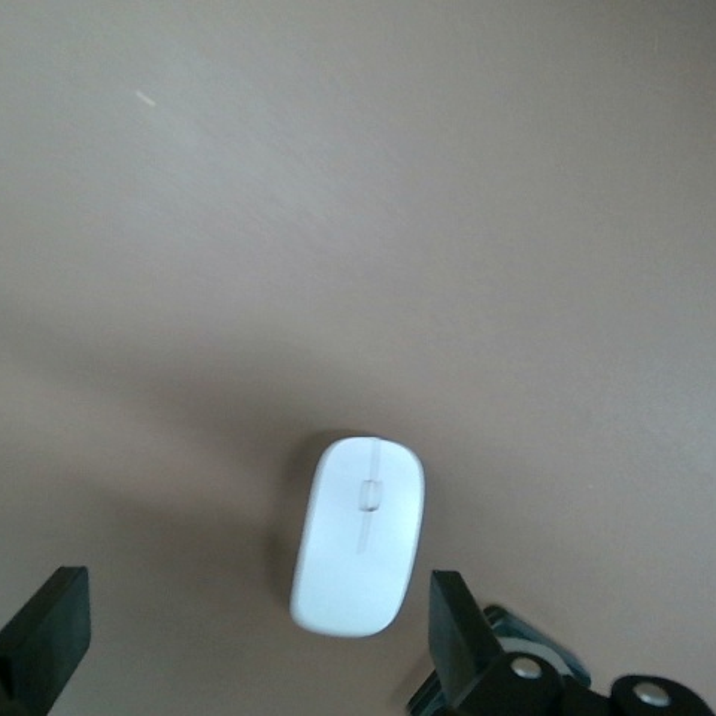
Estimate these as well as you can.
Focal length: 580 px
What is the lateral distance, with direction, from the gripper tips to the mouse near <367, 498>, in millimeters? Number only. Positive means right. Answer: +46
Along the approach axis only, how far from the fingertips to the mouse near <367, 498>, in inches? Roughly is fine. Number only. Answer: 5
